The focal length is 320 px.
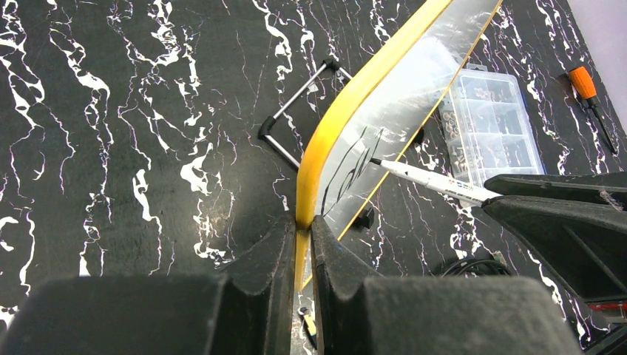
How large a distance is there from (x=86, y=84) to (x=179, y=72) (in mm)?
92

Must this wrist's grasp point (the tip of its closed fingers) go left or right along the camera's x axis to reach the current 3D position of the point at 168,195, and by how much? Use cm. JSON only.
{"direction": "left", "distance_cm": 13.8}

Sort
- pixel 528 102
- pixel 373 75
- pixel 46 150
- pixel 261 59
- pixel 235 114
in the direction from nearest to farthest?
pixel 373 75 < pixel 46 150 < pixel 235 114 < pixel 261 59 < pixel 528 102

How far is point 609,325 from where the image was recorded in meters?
0.50

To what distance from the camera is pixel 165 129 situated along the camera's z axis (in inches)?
13.26

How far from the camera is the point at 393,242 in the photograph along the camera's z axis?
0.40m

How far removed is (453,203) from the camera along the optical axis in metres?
0.45

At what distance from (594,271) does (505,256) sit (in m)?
0.32

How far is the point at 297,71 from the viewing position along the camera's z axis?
41.2cm

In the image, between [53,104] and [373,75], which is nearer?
[373,75]

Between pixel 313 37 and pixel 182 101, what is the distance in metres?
0.20

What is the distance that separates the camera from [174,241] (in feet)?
1.03

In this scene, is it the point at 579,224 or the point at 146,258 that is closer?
the point at 579,224

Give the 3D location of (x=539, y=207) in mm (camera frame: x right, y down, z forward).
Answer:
(120, 14, 163)

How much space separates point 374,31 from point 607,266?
41.6 centimetres

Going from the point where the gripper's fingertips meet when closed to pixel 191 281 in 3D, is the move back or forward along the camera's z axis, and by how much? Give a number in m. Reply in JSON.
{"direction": "back", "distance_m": 0.117}

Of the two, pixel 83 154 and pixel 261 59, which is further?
pixel 261 59

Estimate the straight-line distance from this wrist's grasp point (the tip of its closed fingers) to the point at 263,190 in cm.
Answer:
21.4

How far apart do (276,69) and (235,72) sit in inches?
2.05

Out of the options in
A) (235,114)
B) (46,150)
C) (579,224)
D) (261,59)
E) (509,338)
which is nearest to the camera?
(509,338)

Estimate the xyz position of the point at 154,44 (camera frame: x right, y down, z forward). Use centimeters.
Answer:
(-17.1, -15.2, 35.5)

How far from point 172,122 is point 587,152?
716 mm

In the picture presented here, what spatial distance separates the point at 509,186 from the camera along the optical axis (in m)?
0.18

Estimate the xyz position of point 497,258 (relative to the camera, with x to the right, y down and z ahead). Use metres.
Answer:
(0.269, 0.110, 0.450)

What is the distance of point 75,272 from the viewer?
0.28m

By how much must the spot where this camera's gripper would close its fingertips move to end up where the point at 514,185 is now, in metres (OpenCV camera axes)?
(0.118, -0.015, 0.028)

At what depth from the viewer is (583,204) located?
0.16 metres
